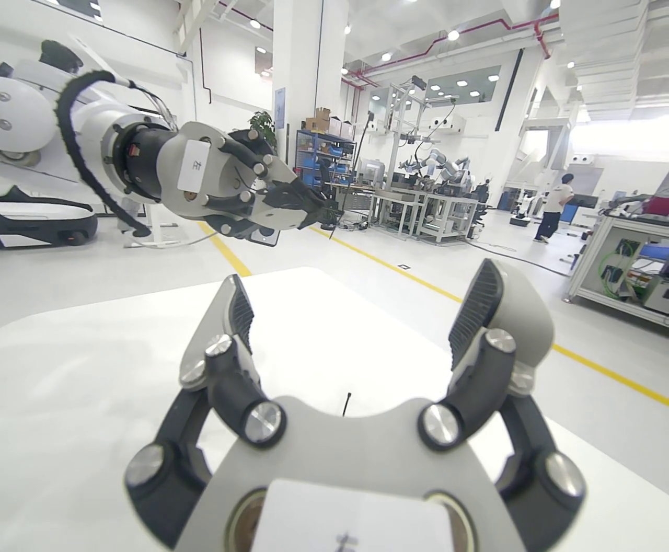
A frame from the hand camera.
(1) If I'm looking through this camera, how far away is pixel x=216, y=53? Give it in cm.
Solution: About 530.3 cm
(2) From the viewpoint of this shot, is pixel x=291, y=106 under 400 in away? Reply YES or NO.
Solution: YES
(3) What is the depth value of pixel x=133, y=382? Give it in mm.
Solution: About 315 mm
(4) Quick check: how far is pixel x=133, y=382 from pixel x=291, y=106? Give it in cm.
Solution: About 538.5 cm
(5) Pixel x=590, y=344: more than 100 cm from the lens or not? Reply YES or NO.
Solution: YES
